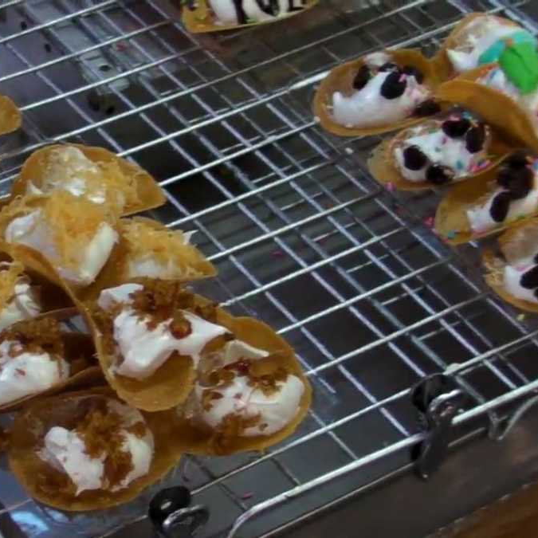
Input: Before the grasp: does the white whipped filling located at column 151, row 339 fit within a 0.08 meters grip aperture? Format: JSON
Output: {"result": true}
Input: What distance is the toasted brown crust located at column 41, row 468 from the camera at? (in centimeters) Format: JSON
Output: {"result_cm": 74.4}
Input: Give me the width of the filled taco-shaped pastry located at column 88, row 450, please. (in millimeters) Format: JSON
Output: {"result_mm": 44}
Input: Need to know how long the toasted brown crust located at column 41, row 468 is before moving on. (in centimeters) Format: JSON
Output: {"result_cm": 6.3}
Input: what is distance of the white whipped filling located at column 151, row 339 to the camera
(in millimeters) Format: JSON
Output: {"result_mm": 747}
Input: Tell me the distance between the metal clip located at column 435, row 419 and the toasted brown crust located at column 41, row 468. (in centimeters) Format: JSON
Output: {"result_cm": 15.0}
